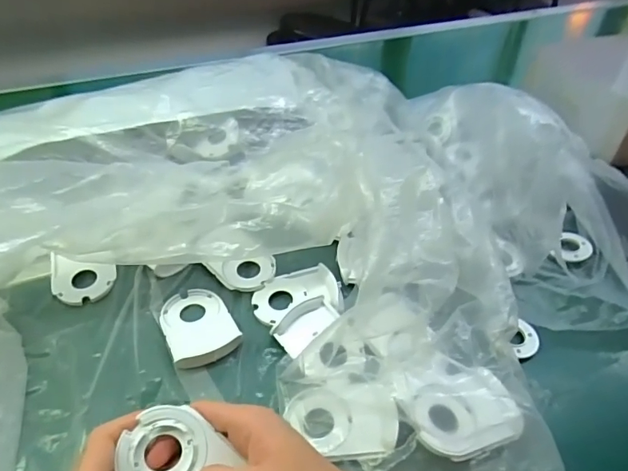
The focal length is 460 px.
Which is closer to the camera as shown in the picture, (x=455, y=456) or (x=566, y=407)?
(x=455, y=456)

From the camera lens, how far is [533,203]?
454 millimetres

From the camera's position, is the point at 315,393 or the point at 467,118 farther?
the point at 467,118

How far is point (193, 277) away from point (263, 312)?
0.09m

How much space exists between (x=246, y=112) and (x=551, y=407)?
1.385ft

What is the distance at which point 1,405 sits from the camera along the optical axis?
0.35 meters

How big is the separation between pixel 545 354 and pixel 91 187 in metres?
0.42

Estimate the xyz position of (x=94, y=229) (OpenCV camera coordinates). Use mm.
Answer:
(-181, -5, 383)

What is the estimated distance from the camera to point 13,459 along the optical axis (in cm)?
32.8

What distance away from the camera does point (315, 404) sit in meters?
0.36

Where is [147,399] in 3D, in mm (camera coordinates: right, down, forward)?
(-130, 129, 363)

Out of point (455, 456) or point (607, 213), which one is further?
point (607, 213)

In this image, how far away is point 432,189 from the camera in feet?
1.29

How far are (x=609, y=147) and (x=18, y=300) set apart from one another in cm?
70.0

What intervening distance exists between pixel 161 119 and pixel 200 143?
0.06 m

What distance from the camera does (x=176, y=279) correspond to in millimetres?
457

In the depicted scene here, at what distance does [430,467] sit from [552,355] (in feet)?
0.52

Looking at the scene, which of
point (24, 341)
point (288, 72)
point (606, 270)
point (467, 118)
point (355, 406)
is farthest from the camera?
point (288, 72)

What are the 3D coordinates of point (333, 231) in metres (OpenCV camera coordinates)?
(0.018, -0.003, 0.427)

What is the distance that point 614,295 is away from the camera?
0.45 meters

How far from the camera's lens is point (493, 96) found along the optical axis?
53.1 centimetres

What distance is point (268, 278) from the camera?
1.489 feet

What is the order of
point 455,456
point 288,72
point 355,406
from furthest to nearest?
1. point 288,72
2. point 355,406
3. point 455,456
